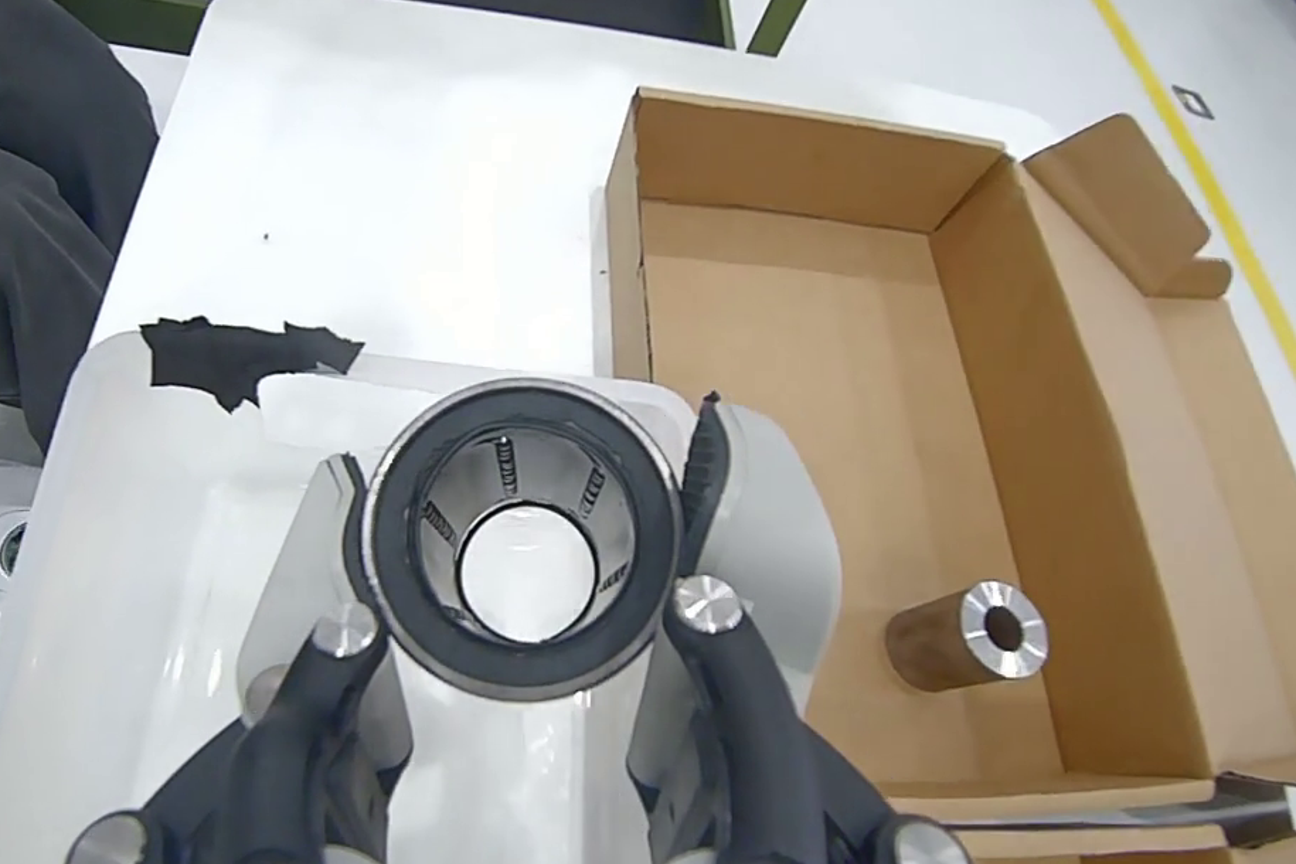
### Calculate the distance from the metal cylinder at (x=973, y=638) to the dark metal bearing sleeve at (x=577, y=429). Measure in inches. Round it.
9 inches

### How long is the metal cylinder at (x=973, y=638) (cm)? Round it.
6 centimetres

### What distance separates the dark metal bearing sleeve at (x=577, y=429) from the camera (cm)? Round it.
11 centimetres

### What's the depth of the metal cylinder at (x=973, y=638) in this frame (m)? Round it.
0.26 metres

